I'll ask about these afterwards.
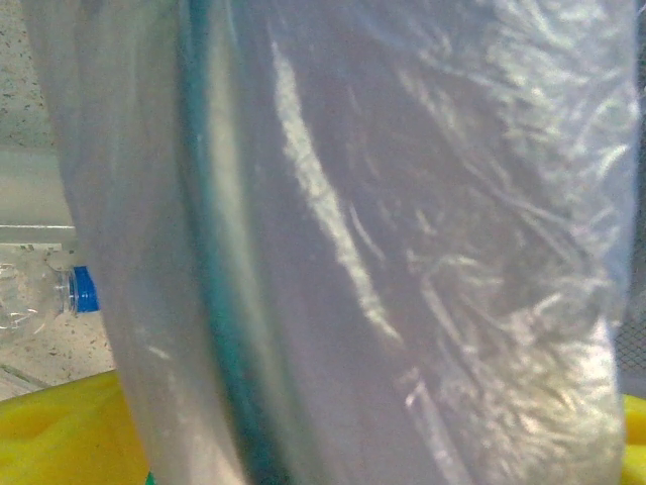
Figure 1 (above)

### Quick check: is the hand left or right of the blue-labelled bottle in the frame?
right

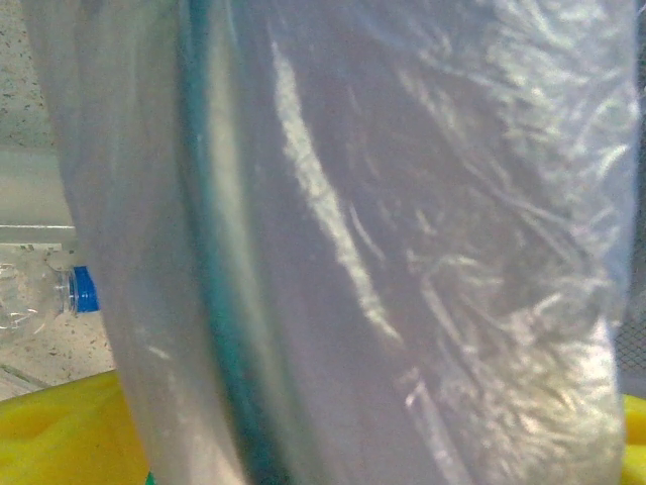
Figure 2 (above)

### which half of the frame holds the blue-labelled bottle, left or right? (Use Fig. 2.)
left

